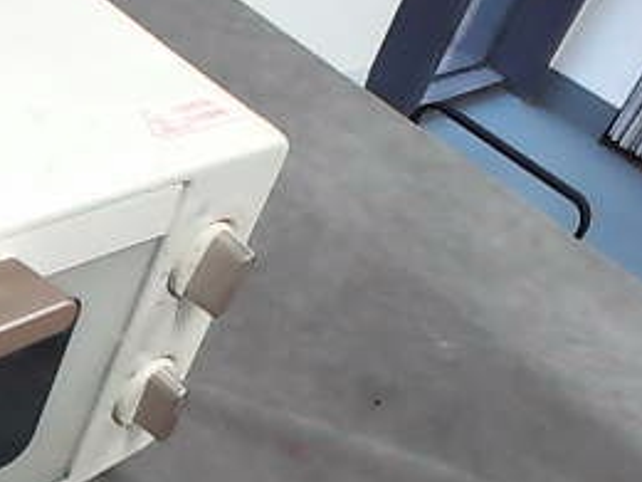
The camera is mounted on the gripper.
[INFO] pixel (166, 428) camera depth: 19.3 in.
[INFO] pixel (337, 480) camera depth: 24.2 in.
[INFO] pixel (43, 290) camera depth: 13.0 in.
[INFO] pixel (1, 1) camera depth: 17.2 in.
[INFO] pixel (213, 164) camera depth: 16.1 in.
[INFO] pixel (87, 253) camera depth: 14.7 in.
